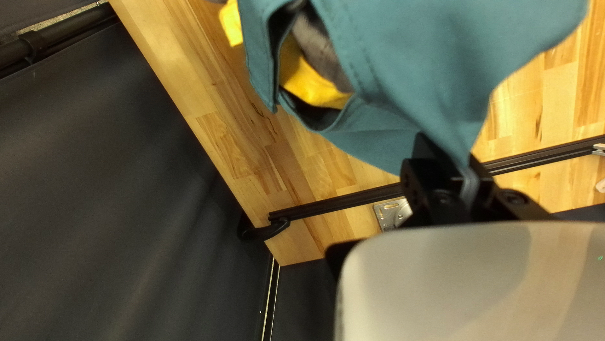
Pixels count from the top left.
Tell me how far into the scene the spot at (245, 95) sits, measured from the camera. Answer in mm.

Roughly 549 mm

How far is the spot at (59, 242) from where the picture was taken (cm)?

Roughly 40.4 cm

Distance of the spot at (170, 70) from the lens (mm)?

Roughly 530 mm

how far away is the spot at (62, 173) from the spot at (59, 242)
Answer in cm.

Roughly 8.5 cm

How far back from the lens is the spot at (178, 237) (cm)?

Roughly 62.8 cm

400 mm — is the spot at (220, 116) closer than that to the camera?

No

